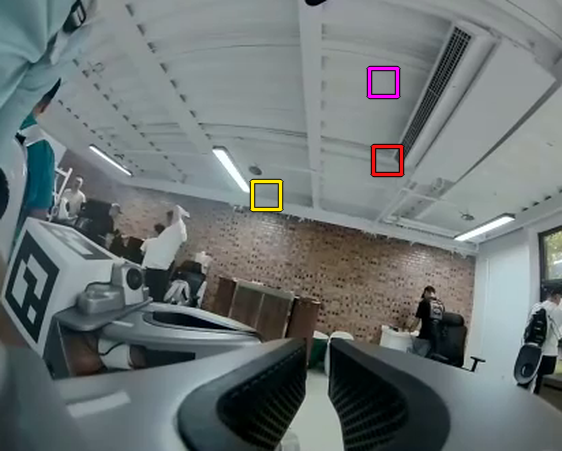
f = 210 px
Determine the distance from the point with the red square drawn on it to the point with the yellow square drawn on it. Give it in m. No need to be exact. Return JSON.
{"value_m": 2.5}
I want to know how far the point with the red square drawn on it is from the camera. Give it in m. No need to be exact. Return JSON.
{"value_m": 2.4}
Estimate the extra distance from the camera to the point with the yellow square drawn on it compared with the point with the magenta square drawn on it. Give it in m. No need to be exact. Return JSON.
{"value_m": 2.8}
